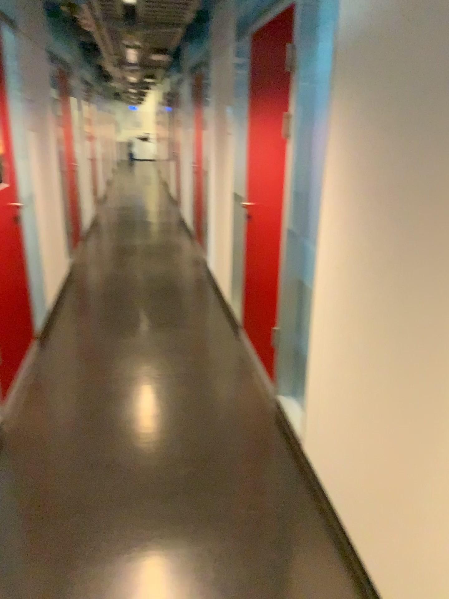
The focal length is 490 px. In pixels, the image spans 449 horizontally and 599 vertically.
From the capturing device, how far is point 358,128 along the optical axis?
5.64ft

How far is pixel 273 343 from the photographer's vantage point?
2920 millimetres

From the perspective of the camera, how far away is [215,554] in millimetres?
1884

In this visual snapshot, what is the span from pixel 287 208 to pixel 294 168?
21 centimetres

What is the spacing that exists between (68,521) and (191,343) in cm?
183

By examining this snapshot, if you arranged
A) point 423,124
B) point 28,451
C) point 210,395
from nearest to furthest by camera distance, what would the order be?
point 423,124 < point 28,451 < point 210,395

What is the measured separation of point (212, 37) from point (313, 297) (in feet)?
11.5

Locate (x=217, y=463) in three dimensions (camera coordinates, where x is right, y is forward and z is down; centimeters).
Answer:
(-3, 241, 83)

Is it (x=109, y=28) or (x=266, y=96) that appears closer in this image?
(x=266, y=96)

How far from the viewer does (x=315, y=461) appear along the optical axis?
229cm

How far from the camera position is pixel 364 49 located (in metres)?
1.64

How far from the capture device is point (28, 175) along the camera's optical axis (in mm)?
3061

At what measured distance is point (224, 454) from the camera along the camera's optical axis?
248cm

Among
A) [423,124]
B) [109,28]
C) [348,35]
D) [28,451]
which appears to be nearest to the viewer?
[423,124]

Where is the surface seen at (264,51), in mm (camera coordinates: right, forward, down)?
(248, 3008, -1472)

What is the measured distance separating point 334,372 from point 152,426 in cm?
116

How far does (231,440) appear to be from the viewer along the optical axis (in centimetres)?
260

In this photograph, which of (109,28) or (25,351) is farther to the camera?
(109,28)

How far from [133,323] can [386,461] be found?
282 centimetres

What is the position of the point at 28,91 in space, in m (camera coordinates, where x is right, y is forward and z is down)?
(-1.34, 3.37, -1.38)

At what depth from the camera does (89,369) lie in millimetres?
3295

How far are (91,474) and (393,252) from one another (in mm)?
1702

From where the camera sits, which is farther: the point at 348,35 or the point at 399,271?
the point at 348,35
